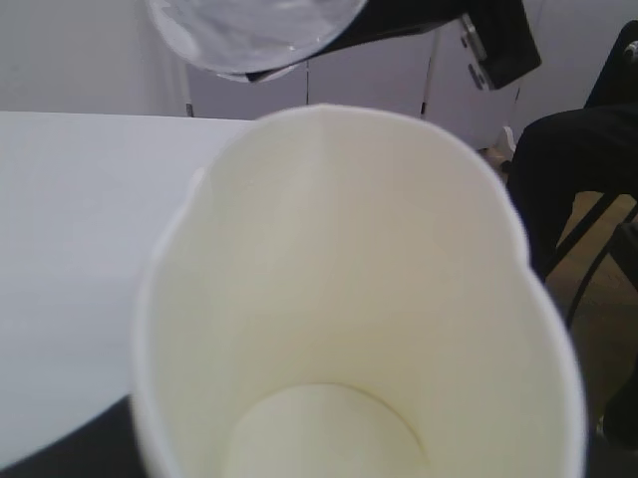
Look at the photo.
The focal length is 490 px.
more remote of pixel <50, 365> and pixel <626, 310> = pixel <626, 310>
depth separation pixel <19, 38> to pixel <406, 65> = 0.83 m
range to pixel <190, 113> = 1.55 m
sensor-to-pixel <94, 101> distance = 1.02 m
